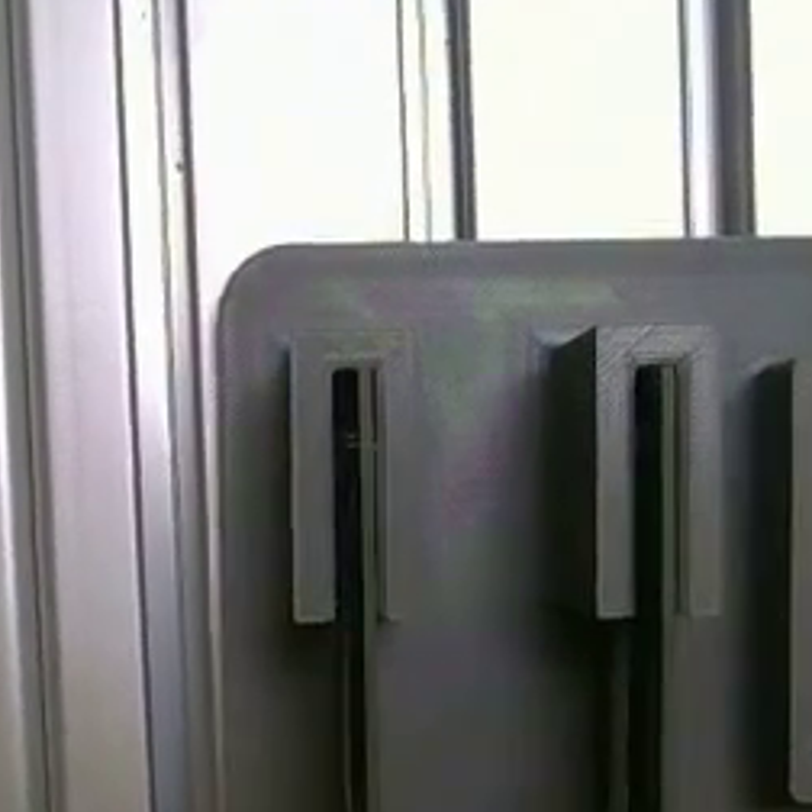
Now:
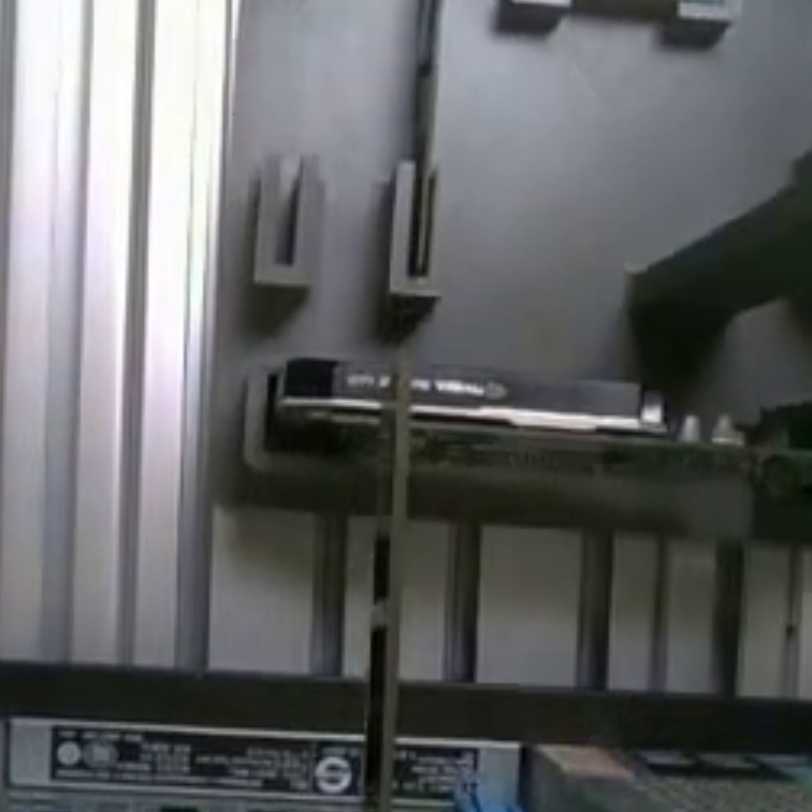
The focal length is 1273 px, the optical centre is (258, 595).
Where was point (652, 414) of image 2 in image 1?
out of view
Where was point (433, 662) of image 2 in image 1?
out of view
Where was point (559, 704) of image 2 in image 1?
out of view
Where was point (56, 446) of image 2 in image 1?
out of view
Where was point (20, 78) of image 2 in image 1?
out of view
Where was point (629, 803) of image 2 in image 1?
out of view
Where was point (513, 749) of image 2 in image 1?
out of view
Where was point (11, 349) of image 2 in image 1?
out of view
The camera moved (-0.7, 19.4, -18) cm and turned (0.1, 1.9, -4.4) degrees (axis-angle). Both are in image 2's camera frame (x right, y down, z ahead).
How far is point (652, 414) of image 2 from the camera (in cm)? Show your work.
Same point in image 1: out of view, so can't triangulate
Estimated depth ~ 29.1 cm
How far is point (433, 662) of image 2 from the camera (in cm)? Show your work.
Same point in image 1: out of view, so can't triangulate
Estimated depth ~ 37.5 cm
